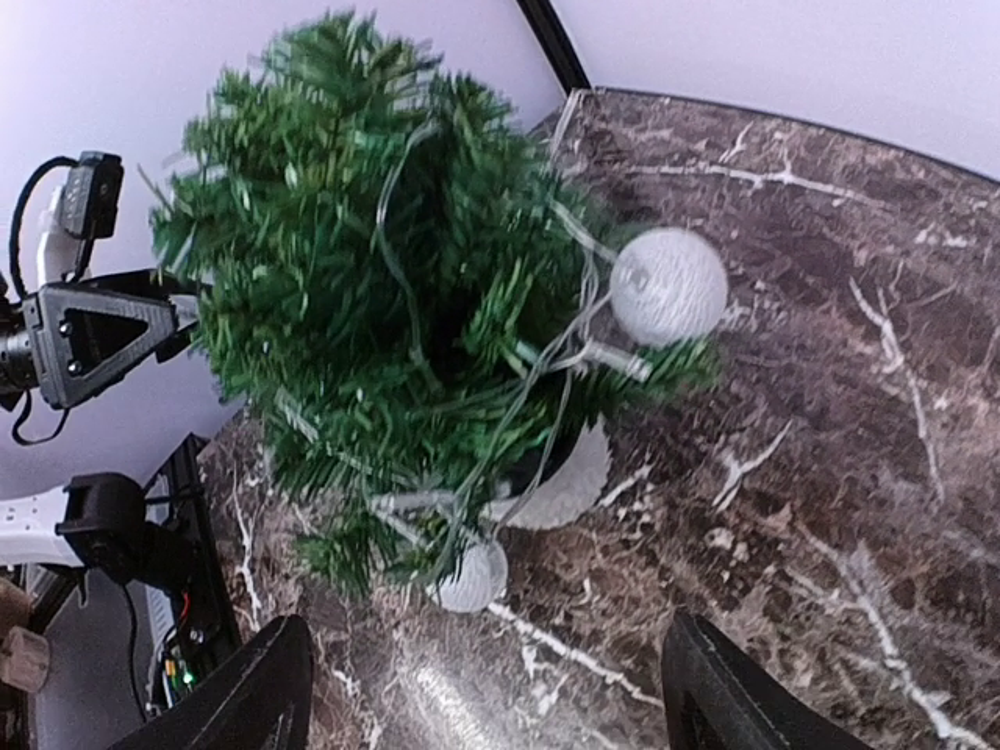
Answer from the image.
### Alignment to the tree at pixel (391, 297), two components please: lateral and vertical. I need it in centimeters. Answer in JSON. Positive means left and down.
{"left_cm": 3, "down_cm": -4}

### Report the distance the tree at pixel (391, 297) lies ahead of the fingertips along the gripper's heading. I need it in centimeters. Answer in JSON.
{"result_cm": 10}

